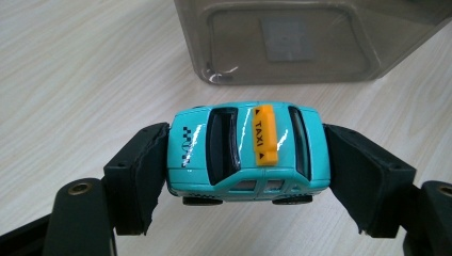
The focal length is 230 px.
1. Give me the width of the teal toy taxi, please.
About 0.036 m, judging by the image.
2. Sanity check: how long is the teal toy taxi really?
close to 0.060 m
